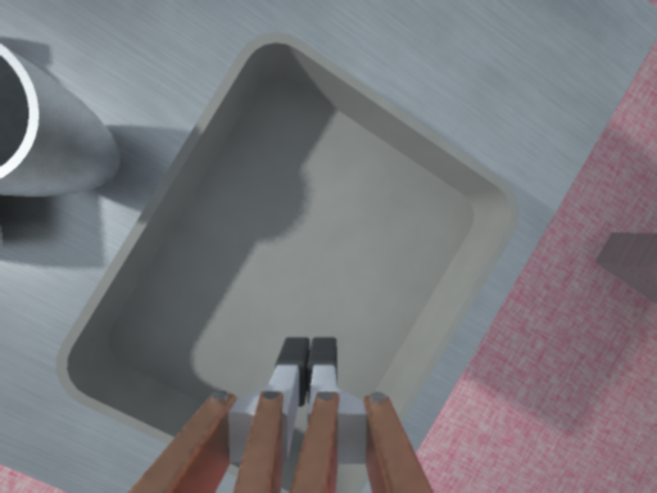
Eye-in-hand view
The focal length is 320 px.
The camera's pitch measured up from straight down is 8°.
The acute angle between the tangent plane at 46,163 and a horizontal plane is 89°.
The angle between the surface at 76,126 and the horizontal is 88°.
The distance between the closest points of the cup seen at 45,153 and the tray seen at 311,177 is 4.2 centimeters.
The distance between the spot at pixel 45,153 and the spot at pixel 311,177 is 17.4 centimeters.
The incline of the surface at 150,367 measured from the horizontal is 1°.
